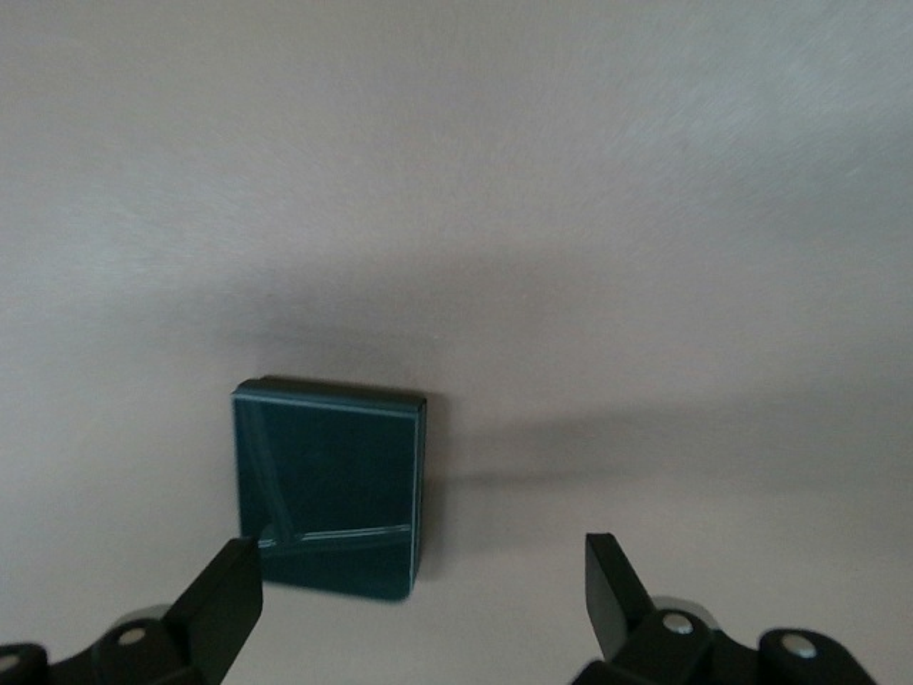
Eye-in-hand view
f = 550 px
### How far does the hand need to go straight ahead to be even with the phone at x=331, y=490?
Looks like 41 millimetres.

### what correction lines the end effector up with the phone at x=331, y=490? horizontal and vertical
36 millimetres to the left and 1 millimetre up in the gripper's own frame.

